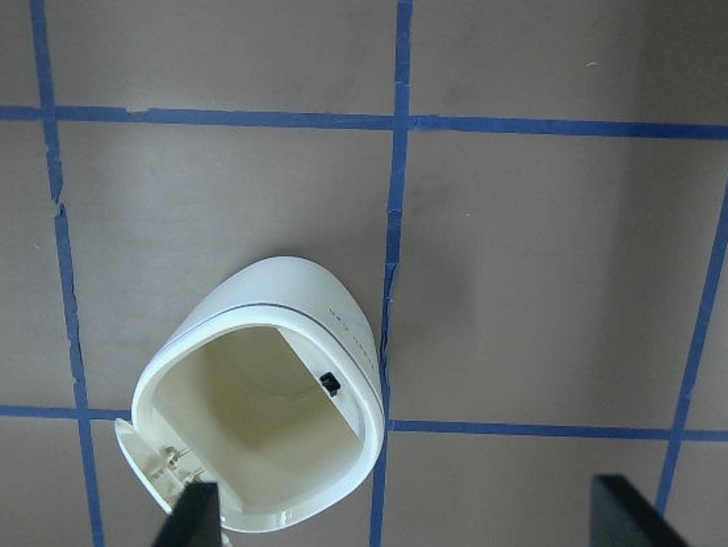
| depth to point column 126, row 395 | 19.2 inches. |
| camera range to point column 296, row 145 | 16.5 inches. |
| farther one between point column 54, row 335 and point column 292, row 297 | Point column 54, row 335. |
| point column 669, row 416 ↔ point column 54, row 335 distance | 19.2 inches. |
| closest between point column 669, row 416 and point column 475, row 155 | Point column 475, row 155. |
| depth of point column 19, row 405 | 19.4 inches. |
| point column 292, row 297 → point column 126, row 395 length | 8.7 inches. |
